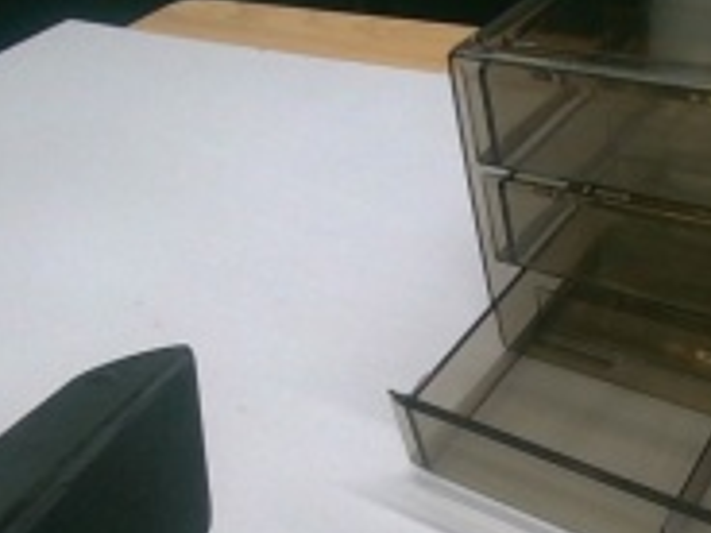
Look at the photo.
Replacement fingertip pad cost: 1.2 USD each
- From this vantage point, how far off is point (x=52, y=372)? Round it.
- 32 cm
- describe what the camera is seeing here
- A smoky see-through plastic drawer unit with its bottom drawer pulled out sits on a white surface, with a dark gripper finger at the lower left.
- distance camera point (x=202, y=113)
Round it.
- 48 cm
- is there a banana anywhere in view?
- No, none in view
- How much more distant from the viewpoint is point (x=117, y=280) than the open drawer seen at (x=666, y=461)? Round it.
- 14 cm
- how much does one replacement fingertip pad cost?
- One replacement fingertip pad costs 1.2 USD.
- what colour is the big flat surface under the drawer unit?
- White
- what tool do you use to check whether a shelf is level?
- A spirit level
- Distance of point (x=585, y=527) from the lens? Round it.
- 20 cm
